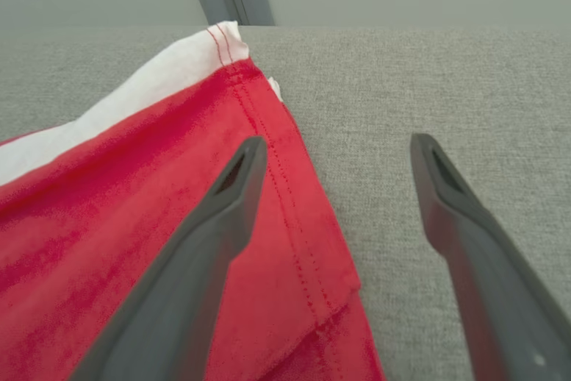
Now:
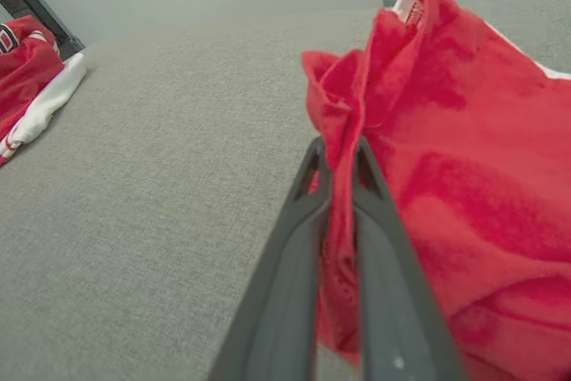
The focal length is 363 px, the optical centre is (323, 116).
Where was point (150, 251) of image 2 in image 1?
out of view
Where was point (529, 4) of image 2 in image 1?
[297, 58]
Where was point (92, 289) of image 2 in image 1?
out of view
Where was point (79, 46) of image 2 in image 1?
out of view
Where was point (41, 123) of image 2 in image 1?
out of view
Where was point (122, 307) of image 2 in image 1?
out of view
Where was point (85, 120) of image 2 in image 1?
out of view
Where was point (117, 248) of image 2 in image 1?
out of view
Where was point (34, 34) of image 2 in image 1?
out of view
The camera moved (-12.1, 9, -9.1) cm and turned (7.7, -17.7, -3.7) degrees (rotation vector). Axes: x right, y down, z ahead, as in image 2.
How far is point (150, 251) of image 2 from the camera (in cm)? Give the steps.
Same point in image 1: out of view, so can't triangulate
Depth by eye: about 21.5 cm
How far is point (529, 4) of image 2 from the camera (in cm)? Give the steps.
Same point in image 1: (297, 58)
Lens distortion: small
With the camera's turn undone = (297, 58) rotated by (-7.7, 17.7, 3.7) degrees = (413, 109)
Disparity in x = 413 - 529 = -116 px
Pixels from centre = 413 - 323 = 90 px
Depth = (focal length * move right - pixels from centre * move ahead) / disparity = (363 * (-12.1) - 90 * (-9.1)) / (-116) = (-4392.3 - (-819)) / (-116) = -3573.3 / (-116) = 30.8 cm
